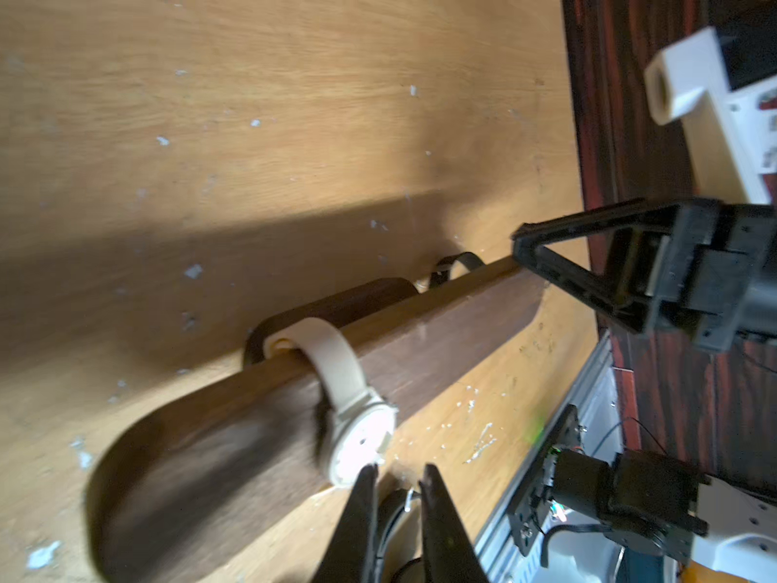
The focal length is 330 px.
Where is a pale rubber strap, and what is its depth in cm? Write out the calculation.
Pixel: (312, 334)
Opposite edges: (283, 329), (367, 394)
Size in the image = √((367 - 283)² + (394 - 329)²) = 106 px
Real size ≈ 3.6 cm
Distance = focal length × real size / size in the image = 330 × 3.6 / 106 = 11.2 cm
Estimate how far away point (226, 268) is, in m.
0.170
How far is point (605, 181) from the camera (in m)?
0.532
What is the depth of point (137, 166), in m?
0.145
